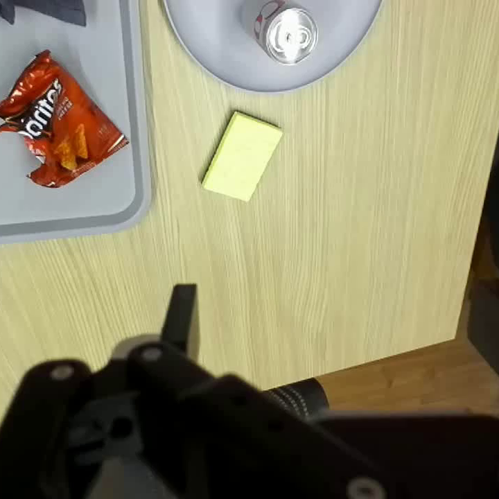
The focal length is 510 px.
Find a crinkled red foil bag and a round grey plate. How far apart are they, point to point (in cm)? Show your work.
Crinkled red foil bag: at (48, 111), depth ≈ 52.0 cm
Round grey plate: at (224, 49), depth ≈ 59.4 cm
Difference across the image ≈ 20.1 cm
Depth difference = 59.4 − 52.0 = 7.4 cm
Distance = √(difference across the image² + depth difference²) = √(20.1² + 7.4²) = 21.4 cm
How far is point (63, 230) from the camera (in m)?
0.66
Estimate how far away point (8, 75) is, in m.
0.55
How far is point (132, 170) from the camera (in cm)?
65.1
